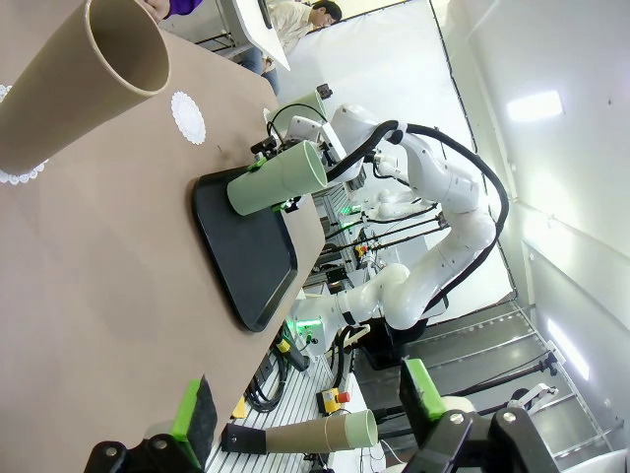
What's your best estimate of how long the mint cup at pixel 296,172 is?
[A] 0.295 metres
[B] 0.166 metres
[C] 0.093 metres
B

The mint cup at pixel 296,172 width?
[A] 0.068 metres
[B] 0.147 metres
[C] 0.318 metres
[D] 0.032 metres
A

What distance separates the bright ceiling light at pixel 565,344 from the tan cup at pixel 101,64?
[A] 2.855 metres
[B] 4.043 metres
B

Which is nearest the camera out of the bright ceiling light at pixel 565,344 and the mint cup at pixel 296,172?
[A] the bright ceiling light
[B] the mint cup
B

